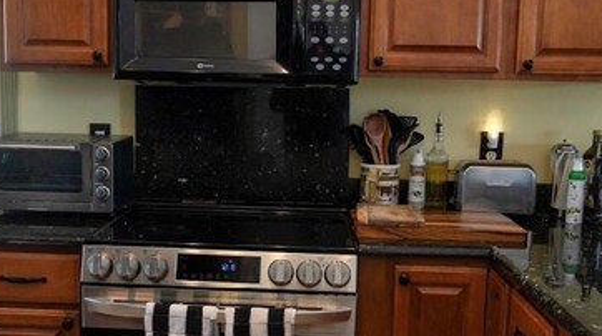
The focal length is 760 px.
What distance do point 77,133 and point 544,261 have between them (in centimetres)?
169

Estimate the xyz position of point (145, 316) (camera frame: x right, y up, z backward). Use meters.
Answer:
(-0.44, -0.42, -2.11)

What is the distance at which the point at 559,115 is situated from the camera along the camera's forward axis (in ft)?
9.07

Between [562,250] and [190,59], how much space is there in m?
1.24

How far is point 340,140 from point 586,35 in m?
0.87

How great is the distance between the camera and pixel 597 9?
2400mm

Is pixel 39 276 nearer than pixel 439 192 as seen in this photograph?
Yes

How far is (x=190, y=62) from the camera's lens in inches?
93.1

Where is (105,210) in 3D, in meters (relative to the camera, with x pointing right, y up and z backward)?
(-0.63, -0.14, -2.42)

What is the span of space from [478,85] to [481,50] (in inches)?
13.2

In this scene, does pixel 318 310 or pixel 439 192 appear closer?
pixel 318 310

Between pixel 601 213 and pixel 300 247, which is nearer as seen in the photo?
pixel 300 247

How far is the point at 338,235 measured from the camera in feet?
7.68

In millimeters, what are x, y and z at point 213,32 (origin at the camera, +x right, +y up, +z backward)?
(-274, 424, -2371)

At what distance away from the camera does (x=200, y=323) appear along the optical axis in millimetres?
2090

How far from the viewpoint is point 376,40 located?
2427 millimetres

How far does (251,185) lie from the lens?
274 centimetres

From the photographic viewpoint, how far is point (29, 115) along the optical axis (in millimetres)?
2786

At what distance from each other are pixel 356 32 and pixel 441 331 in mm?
933

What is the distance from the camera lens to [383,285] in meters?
2.21

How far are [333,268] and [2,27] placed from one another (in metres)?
1.33
